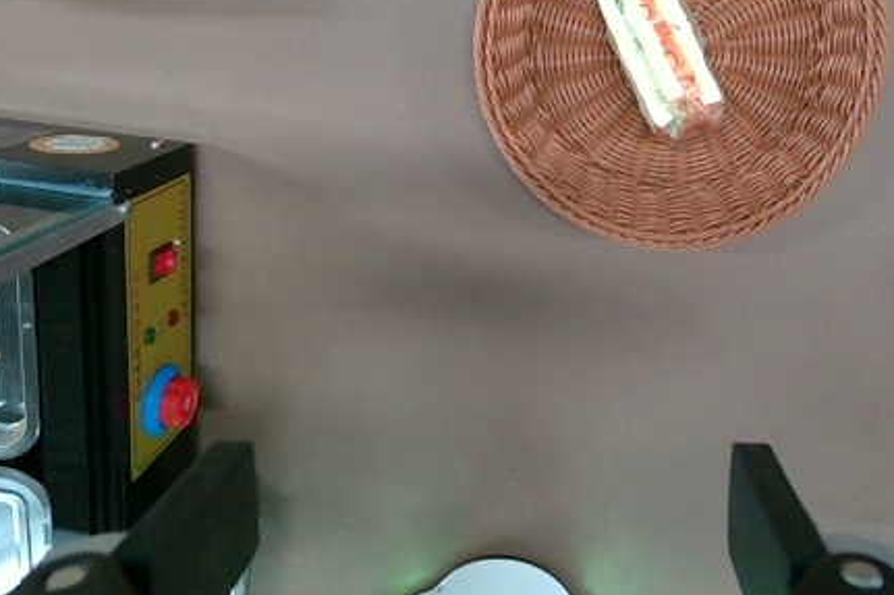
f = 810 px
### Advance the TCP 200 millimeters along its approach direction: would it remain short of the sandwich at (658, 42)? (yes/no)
yes

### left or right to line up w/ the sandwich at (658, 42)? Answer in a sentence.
Relative to my fingers, the sandwich at (658, 42) is on my right.

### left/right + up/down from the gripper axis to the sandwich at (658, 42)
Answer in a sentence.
Aligning the claw with the sandwich at (658, 42) in the end effector's frame takes 79 millimeters to the right and 92 millimeters up.

